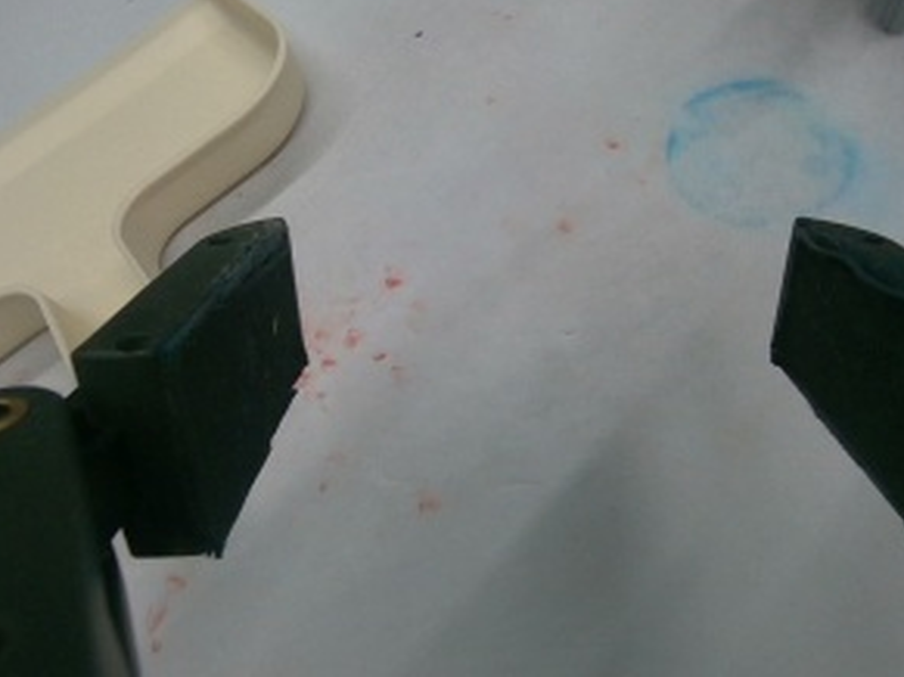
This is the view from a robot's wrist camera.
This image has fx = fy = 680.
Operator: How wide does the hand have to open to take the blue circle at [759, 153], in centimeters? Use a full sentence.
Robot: Measured across, the blue circle at [759, 153] comes to 4.1 cm.
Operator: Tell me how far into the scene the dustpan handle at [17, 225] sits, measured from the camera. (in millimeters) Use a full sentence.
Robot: Looking through the camera, the dustpan handle at [17, 225] is about 216 mm away.
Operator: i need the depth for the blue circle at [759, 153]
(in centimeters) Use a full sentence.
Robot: The blue circle at [759, 153] is at a depth of 17.1 cm.
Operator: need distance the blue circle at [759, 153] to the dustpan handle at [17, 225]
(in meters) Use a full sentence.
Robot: The direct distance between the blue circle at [759, 153] and the dustpan handle at [17, 225] works out to 0.227 m.
